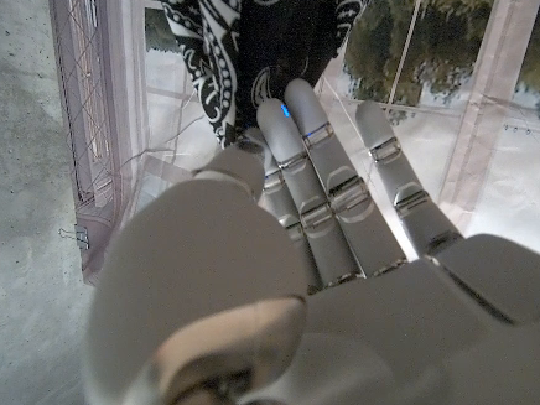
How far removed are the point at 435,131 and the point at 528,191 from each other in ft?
0.35

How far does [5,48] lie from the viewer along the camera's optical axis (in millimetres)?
630

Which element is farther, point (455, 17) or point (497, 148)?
point (455, 17)

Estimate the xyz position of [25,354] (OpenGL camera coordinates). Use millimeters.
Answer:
(-652, -382, -843)

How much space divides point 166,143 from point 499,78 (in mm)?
511

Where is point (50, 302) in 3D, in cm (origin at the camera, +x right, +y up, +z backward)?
(-60.6, -26.1, -86.6)

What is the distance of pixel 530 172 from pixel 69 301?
1.13 meters

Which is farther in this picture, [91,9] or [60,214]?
[60,214]

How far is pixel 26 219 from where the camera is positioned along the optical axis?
2.486 feet

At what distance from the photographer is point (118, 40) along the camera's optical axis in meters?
0.54

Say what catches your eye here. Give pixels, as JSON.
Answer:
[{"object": "bandana", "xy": [249, 43]}]

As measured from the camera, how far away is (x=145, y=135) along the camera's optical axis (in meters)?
0.58

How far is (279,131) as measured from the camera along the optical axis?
124mm

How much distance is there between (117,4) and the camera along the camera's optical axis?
0.52 m

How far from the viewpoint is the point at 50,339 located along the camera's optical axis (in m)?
0.89

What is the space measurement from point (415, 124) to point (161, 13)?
17.32 inches

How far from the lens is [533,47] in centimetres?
24.4
